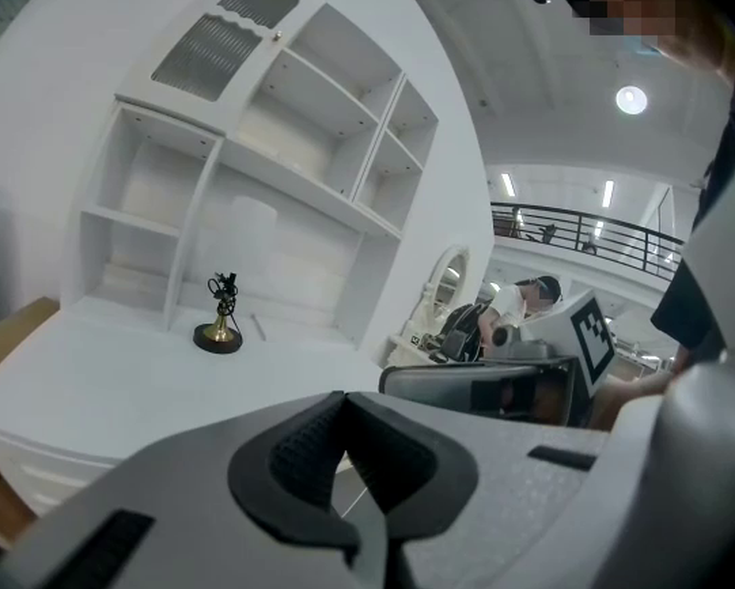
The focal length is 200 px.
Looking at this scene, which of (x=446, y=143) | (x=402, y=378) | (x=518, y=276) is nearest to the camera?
(x=402, y=378)

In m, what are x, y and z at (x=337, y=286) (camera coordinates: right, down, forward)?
(-0.141, -0.039, 0.962)

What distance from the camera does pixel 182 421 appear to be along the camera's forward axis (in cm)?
22.0

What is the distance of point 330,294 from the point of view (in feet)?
3.115

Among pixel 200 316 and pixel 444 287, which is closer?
pixel 200 316

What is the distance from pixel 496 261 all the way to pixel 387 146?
4.304 meters

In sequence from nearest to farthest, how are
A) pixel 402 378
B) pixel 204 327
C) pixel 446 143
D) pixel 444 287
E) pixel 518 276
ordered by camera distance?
pixel 402 378
pixel 204 327
pixel 446 143
pixel 444 287
pixel 518 276

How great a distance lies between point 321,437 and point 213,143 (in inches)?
23.58

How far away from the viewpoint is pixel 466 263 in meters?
1.695

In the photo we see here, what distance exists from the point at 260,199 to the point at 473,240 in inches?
71.67

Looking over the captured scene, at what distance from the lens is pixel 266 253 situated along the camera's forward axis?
2.309ft

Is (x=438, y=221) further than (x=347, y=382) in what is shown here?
Yes

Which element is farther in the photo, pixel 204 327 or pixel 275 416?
pixel 204 327

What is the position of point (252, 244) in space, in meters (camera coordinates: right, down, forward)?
(-0.412, -0.184, 0.658)

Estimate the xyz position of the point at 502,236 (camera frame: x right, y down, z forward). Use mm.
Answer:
(2939, -1261, 4024)

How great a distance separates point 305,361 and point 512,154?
5.579 meters

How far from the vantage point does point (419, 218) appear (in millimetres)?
1210

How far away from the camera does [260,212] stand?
64.3cm

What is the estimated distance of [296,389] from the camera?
450 millimetres

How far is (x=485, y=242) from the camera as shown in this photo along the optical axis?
80.22 inches

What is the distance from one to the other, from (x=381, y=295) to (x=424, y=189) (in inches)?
30.79

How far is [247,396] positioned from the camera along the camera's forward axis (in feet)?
1.155

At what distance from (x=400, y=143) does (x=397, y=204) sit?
0.815 ft
